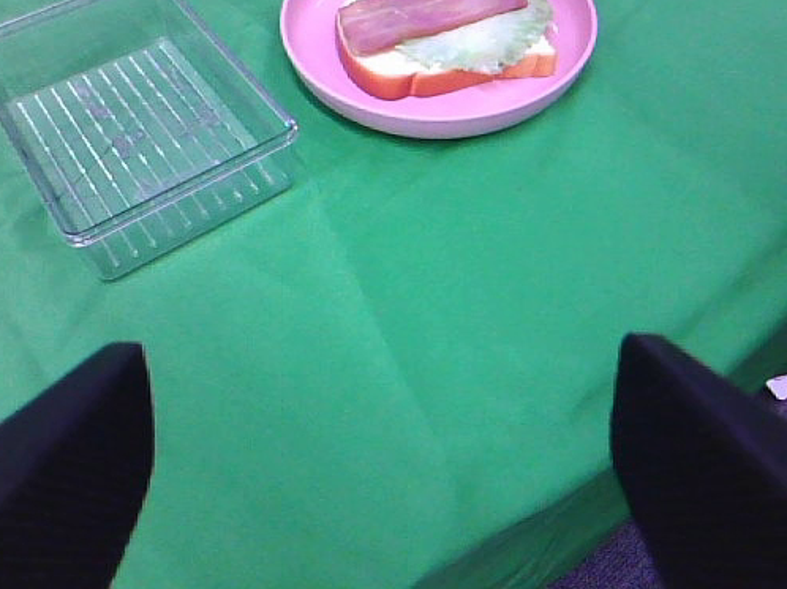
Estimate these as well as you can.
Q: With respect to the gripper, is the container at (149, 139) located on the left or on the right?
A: left
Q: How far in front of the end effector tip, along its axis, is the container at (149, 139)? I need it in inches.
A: 14.7
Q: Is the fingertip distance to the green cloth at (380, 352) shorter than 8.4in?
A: No.
